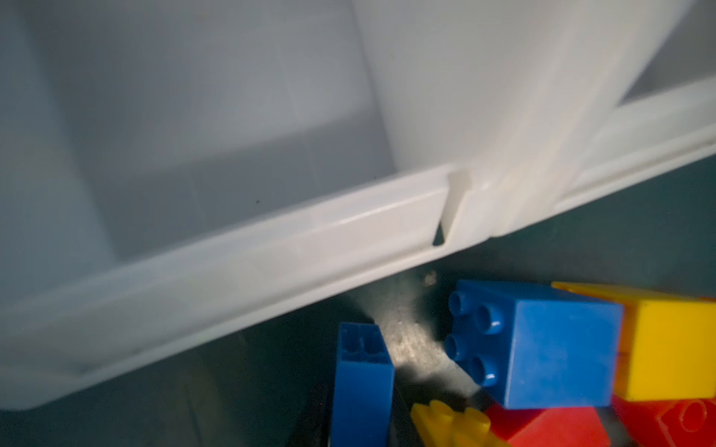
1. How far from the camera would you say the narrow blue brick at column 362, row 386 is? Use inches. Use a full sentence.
Relative to the camera, the narrow blue brick at column 362, row 386 sits at a depth of 2.7 inches.
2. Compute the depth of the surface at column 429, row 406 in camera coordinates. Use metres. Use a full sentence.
The surface at column 429, row 406 lies at roughly 0.100 metres from the camera.
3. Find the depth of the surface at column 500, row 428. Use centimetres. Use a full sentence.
The depth of the surface at column 500, row 428 is 10.3 centimetres.
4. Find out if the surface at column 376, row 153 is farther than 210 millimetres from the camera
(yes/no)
no
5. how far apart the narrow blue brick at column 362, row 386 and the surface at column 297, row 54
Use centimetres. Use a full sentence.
The real-world distance between the narrow blue brick at column 362, row 386 and the surface at column 297, row 54 is approximately 10.2 centimetres.
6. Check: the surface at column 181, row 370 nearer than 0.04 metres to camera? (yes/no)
no
